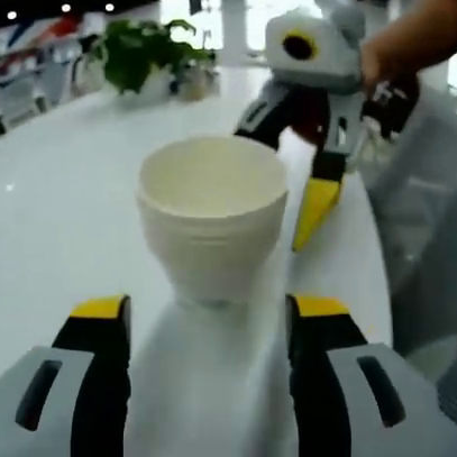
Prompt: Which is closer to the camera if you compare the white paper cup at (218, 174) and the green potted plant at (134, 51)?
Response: the white paper cup

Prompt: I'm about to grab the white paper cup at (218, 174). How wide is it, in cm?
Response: approx. 6.3 centimetres

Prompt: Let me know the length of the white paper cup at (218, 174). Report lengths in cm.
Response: approx. 9.2 centimetres

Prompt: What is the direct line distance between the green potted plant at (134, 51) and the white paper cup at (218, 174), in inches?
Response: approx. 23.7 inches

